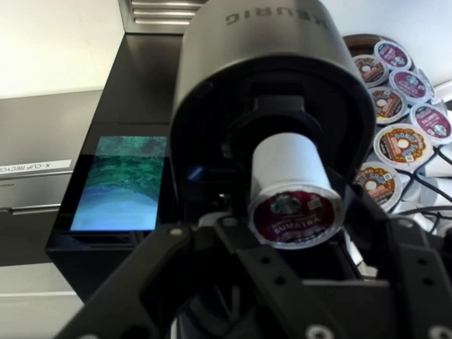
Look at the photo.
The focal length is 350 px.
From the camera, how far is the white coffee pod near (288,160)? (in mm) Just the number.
161
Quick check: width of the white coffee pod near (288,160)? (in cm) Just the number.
3.8
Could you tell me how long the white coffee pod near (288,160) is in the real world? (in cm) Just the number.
5.8
